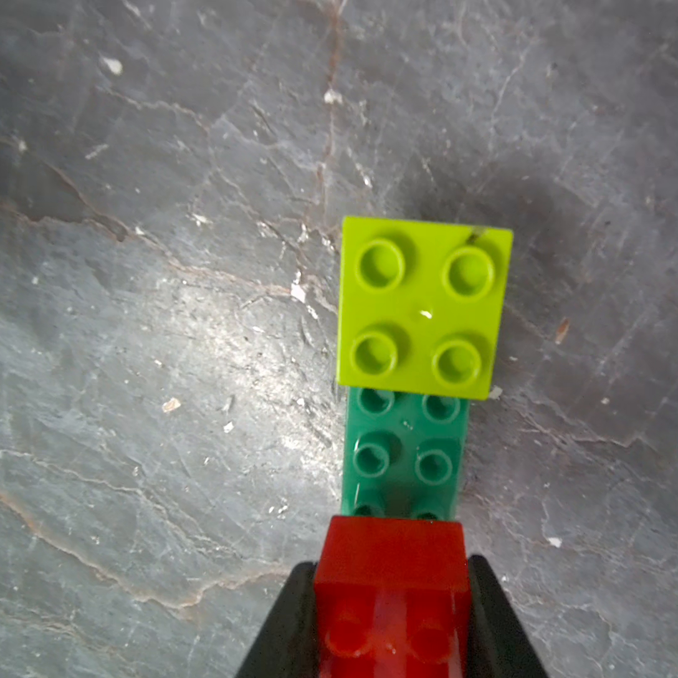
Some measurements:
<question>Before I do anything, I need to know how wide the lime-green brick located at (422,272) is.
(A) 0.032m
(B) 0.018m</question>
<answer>A</answer>
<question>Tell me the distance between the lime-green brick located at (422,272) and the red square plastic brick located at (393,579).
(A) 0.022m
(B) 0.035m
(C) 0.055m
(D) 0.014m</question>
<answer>C</answer>
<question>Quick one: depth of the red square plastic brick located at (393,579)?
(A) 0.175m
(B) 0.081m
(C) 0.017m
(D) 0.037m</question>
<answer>B</answer>
